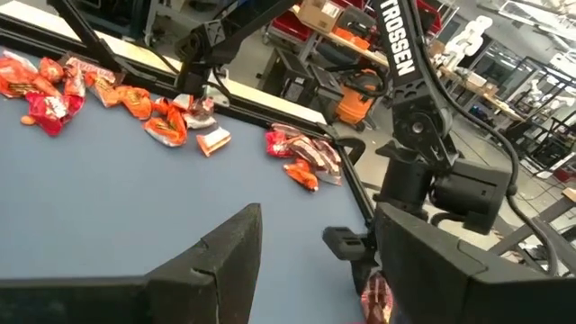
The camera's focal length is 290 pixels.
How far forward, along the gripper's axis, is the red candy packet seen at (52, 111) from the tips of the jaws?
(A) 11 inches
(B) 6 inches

(A) 11 inches

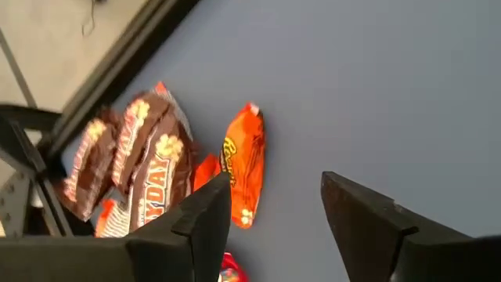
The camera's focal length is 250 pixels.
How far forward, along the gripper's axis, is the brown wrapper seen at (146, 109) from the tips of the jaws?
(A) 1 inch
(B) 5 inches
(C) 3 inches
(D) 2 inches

(C) 3 inches

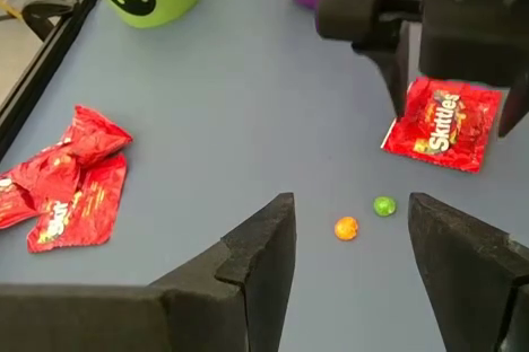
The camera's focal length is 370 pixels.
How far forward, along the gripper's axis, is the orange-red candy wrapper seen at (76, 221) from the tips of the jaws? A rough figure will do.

6 inches

